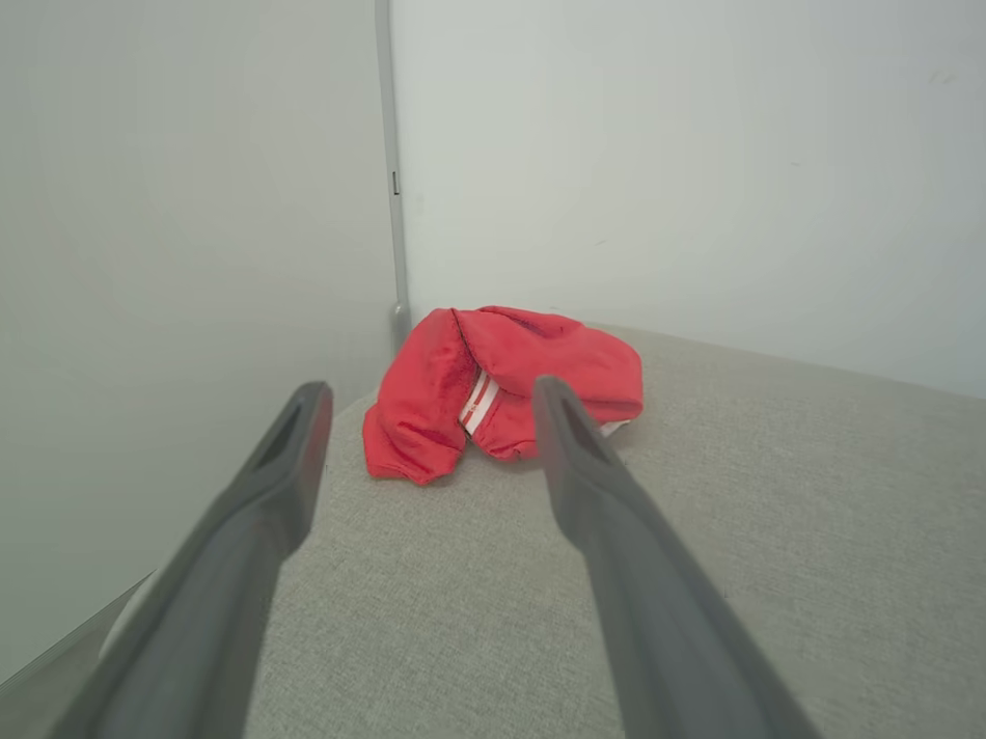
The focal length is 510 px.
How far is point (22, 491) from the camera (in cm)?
47.9
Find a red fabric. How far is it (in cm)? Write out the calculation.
Location: (512, 344)
Edge pixels: (477, 309), (515, 459)
Size in the image = √((515 - 477)² + (459 - 309)²) = 155 px
Actual size ≈ 10.7 cm
Distance from the camera = focal length × actual size / size in the image = 510 × 10.7 / 155 = 35.2 cm
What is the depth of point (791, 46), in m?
0.52
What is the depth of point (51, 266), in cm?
46.2
